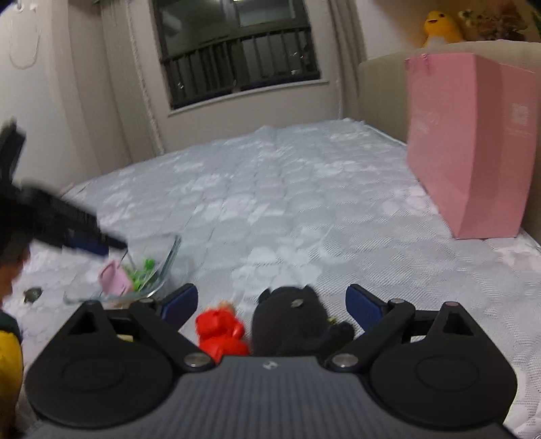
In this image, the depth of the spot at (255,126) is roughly 2063mm.
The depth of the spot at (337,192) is 488mm.
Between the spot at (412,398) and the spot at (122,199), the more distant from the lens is the spot at (122,199).
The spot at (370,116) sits 1056mm from the camera.
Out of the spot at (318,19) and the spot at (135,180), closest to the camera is the spot at (135,180).
